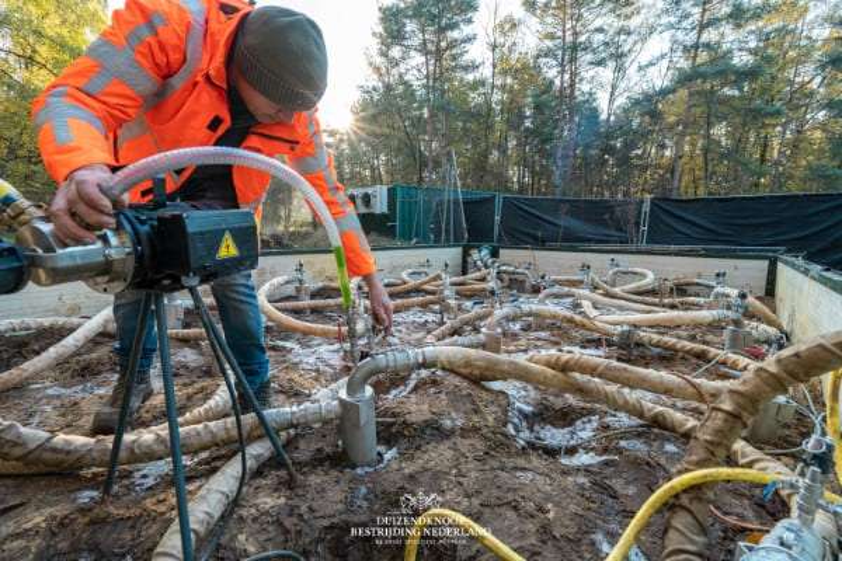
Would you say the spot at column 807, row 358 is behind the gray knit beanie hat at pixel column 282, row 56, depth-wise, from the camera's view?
no
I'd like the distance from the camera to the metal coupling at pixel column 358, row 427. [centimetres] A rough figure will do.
121 centimetres
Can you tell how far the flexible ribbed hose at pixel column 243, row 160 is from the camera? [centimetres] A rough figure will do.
93 centimetres
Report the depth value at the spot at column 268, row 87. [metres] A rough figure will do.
1.11 metres
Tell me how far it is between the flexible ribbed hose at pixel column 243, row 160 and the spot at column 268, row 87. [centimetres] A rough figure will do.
28 centimetres
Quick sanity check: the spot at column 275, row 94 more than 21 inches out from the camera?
yes
